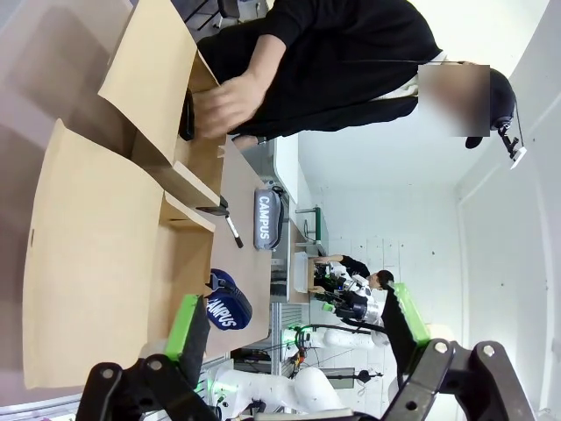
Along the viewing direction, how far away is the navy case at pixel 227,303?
Maybe 748mm.
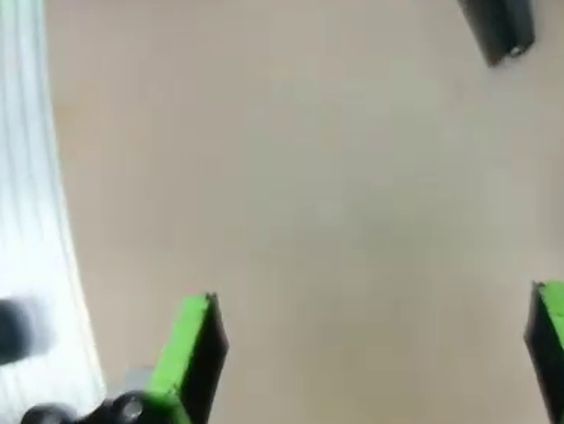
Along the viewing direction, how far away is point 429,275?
Maybe 387mm.
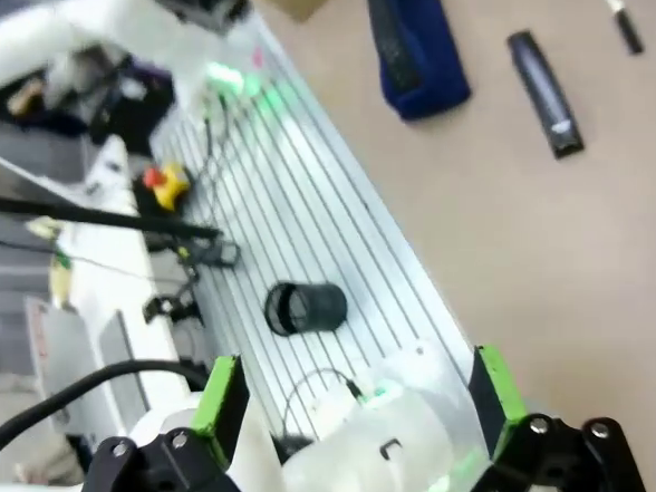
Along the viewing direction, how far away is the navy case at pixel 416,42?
Maybe 342mm.
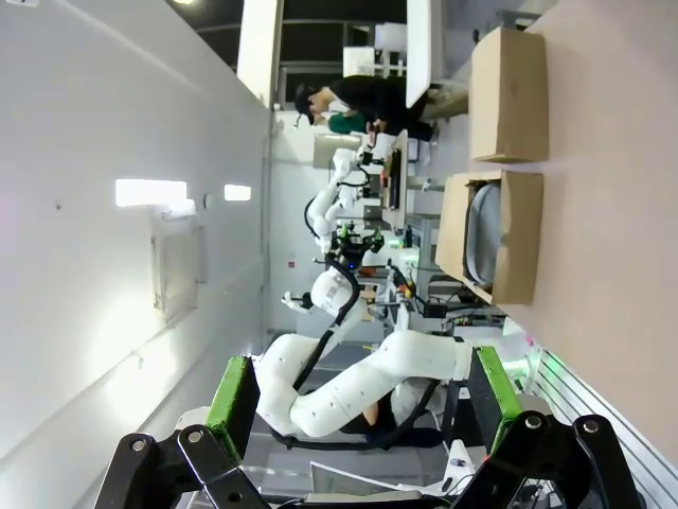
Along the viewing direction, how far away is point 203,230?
Maybe 3502mm.
